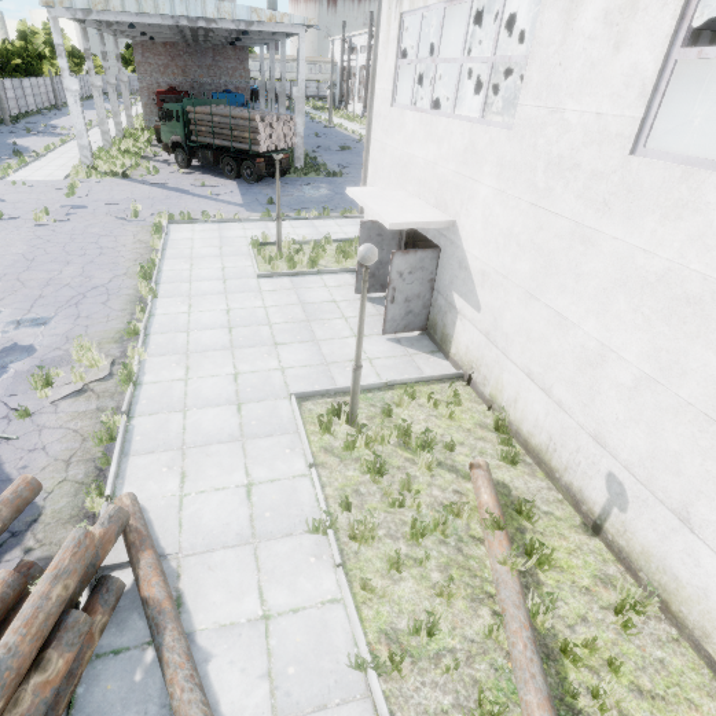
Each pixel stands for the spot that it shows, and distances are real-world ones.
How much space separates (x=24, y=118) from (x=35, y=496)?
57.6 meters

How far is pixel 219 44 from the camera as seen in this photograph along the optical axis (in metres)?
39.2

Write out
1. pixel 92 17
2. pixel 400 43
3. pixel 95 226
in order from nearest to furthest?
pixel 400 43
pixel 95 226
pixel 92 17

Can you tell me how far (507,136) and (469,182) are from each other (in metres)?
1.30

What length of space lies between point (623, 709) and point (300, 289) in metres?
10.8

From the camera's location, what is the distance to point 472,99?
44.1ft

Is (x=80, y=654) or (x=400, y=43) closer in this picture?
(x=80, y=654)

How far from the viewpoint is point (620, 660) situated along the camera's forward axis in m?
5.47

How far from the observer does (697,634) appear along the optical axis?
559 centimetres

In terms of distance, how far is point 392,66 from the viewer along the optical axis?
11.3 m

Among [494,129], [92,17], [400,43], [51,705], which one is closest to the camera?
[51,705]

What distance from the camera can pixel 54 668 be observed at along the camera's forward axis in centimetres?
416

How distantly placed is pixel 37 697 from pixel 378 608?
3.54 metres

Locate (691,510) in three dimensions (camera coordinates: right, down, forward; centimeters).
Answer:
(376, 170, 542)

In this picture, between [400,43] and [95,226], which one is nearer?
[400,43]

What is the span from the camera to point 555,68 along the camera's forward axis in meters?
6.30

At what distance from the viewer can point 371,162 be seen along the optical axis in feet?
44.3

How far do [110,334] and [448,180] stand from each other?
8.56 metres

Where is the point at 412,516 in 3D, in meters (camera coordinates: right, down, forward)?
(0.74, 2.18, 6.38)

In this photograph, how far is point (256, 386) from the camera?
8962 millimetres

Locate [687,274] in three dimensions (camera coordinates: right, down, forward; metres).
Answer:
(3.58, -0.94, 5.04)

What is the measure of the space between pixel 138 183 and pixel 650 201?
24.5 meters

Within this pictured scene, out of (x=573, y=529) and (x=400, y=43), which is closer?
(x=573, y=529)
